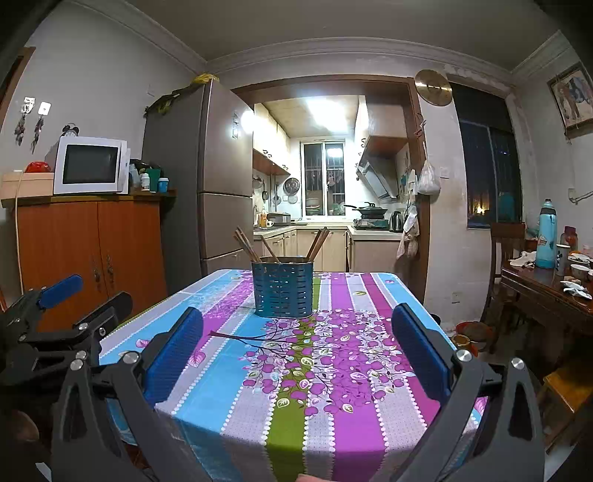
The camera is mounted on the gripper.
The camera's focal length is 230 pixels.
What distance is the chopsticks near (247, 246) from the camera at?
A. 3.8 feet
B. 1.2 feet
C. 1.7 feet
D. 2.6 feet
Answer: C
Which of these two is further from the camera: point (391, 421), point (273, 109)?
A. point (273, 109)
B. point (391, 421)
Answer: A
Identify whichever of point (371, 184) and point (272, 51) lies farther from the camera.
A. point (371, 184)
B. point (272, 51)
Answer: A
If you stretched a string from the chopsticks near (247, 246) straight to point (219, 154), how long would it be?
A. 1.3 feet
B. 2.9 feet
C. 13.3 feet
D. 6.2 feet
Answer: B
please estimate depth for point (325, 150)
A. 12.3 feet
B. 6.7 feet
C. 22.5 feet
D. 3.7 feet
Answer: A
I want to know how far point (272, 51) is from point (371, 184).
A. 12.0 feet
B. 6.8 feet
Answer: B
